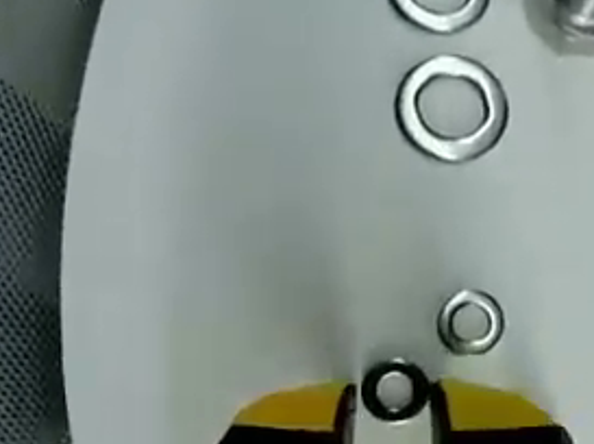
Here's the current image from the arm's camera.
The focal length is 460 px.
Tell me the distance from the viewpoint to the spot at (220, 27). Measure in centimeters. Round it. 16 centimeters
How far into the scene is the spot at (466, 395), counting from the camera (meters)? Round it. 0.09 meters
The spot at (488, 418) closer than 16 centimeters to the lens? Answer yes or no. Yes
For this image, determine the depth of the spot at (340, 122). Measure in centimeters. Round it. 14 centimeters
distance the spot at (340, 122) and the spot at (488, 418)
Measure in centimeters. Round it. 10 centimeters
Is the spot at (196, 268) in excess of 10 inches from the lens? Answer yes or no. No
